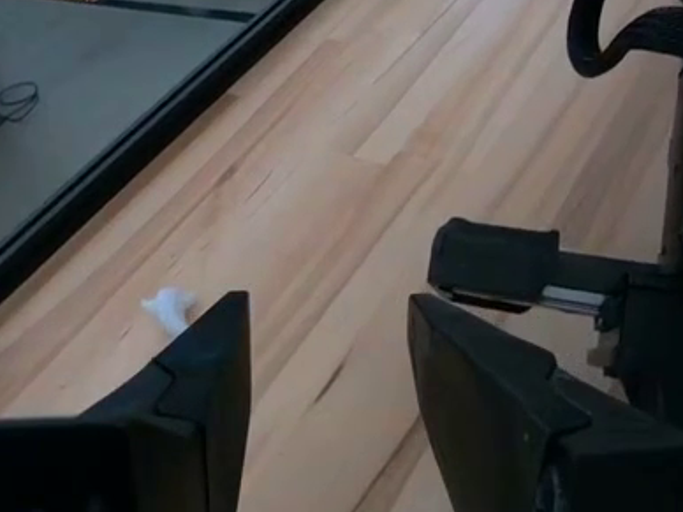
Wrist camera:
(1) Relative to my gripper, is the small white ghost @ column 169, row 305 on the left or the right?
1. left
2. right
Solution: 1
(2) Measured only along the gripper's pointing direction, how far away from the fingertips is the small white ghost @ column 169, row 305?
1. 614 mm
2. 161 mm
3. 82 mm
4. 314 mm
Solution: 2
